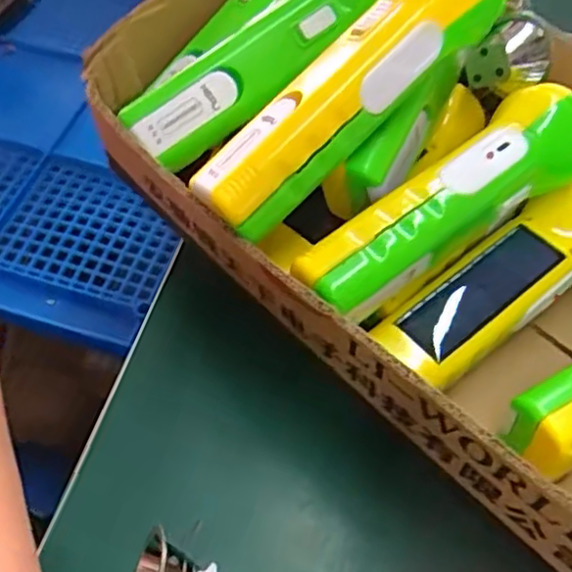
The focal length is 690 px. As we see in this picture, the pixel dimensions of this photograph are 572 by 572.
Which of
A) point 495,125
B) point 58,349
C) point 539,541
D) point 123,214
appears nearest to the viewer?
point 539,541

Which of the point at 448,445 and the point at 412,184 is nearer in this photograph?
the point at 448,445

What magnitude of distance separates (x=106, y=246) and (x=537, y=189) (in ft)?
1.310

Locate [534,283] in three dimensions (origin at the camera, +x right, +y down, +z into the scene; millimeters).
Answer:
(119, -1, 336)

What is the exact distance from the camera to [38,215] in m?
0.649

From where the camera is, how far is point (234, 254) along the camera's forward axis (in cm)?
31.5

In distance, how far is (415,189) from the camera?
0.315 m

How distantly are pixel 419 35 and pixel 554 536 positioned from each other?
21.6cm

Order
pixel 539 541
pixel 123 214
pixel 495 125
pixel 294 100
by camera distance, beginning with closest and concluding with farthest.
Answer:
pixel 539 541 < pixel 294 100 < pixel 495 125 < pixel 123 214

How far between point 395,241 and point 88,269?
1.259 ft

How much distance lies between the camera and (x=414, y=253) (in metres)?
0.302

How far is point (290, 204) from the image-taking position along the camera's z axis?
0.994 ft

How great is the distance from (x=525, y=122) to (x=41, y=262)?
1.455ft

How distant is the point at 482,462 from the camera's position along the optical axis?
0.852 ft

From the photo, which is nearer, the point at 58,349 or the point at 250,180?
the point at 250,180

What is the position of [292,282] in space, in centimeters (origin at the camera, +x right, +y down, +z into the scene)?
(0.2, -0.1, 28.4)

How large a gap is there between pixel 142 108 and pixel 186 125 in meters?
0.025

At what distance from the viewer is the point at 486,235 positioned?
1.157 feet

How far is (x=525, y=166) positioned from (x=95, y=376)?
0.617m

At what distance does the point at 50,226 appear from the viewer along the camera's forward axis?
64.4 cm

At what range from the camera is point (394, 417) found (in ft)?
0.988

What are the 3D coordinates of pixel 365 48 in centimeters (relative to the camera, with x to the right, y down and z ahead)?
(3.5, -10.3, 30.3)
